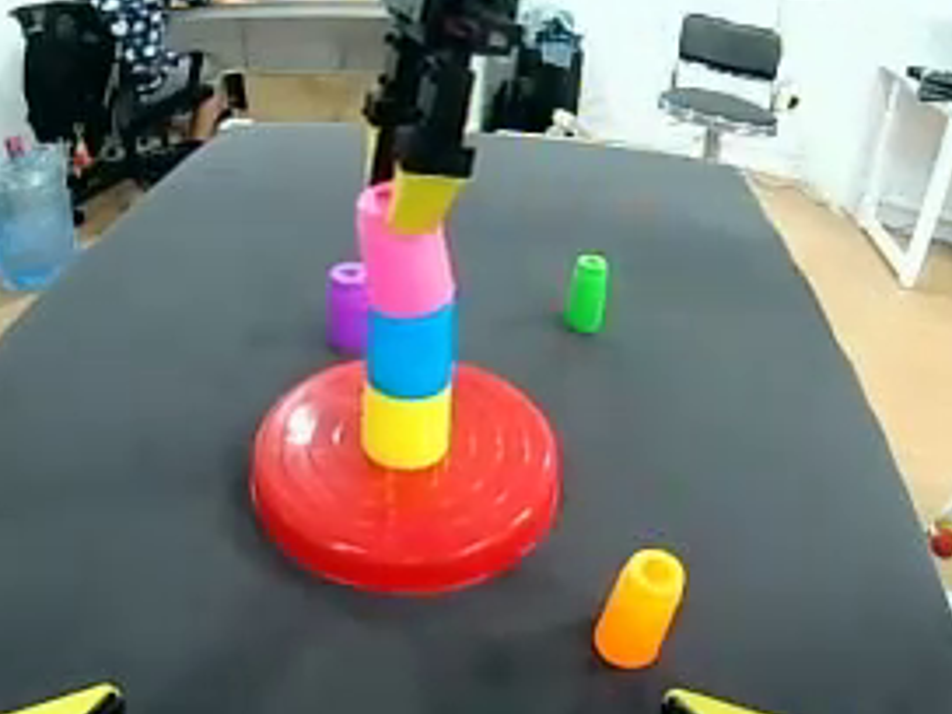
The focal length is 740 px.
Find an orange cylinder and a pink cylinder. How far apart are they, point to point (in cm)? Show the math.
Orange cylinder: pixel (645, 600), depth ≈ 29.5 cm
Pink cylinder: pixel (404, 267), depth ≈ 32.1 cm
Offset across the image ≈ 17.7 cm
Depth offset = 32.1 − 29.5 = 2.6 cm
Total distance = √(offset across the image² + depth offset²) = √(17.7² + 2.6²) = 17.9 cm
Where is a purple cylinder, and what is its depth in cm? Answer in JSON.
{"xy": [341, 327], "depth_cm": 50.5}
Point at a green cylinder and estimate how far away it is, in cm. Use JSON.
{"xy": [589, 274], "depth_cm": 51.6}
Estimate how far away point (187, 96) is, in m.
2.133
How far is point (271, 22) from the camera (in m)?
2.542
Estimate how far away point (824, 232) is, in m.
2.346
